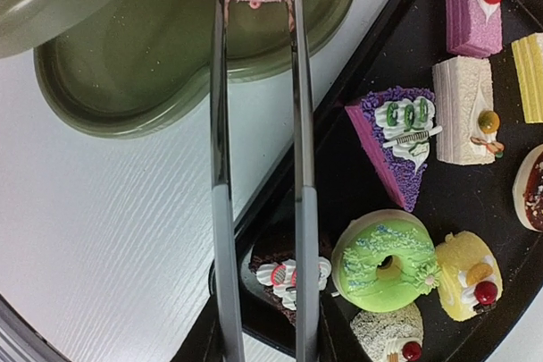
Operator: Working leftmost-first in the camera view, which should be grasped before the other, the purple wedge seen at (396, 141) or the lowest tier seen at (172, 52)?
Robot: the lowest tier
Operator: Would a person facing the camera need to reach to their left to get the black tray seen at (396, 34)?
Robot: yes
Operator: If the aim is to nudge the lowest tier seen at (172, 52) so it ends up further from the purple wedge seen at (396, 141), should the gripper contact the lowest tier seen at (172, 52) on its left or right side from the camera's perspective?
Robot: right
